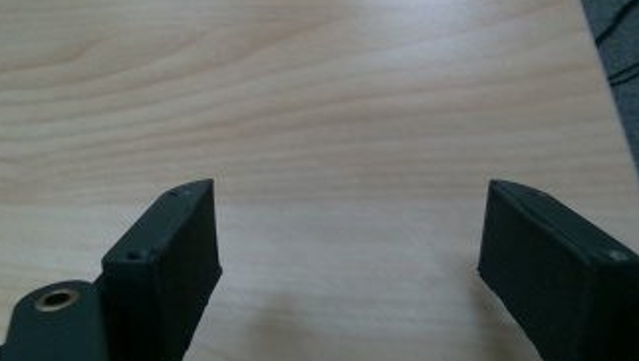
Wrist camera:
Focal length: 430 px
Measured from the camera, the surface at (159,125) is 16.2 centimetres away.
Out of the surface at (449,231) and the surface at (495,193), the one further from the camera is the surface at (449,231).
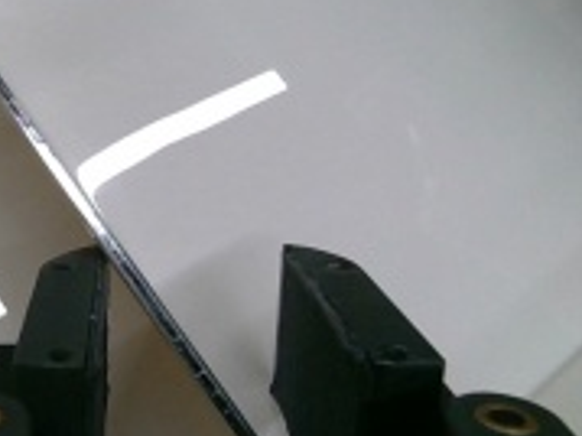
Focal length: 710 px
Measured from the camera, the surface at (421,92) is 18.1 centimetres away.
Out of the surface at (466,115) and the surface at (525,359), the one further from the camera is the surface at (466,115).
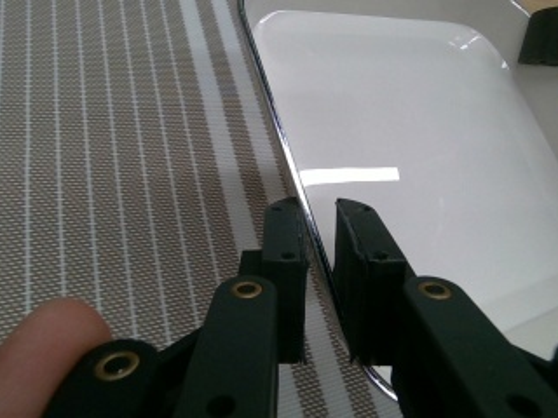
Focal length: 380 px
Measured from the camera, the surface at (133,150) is 19.6 centimetres away.
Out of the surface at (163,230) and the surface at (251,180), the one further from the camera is the surface at (251,180).
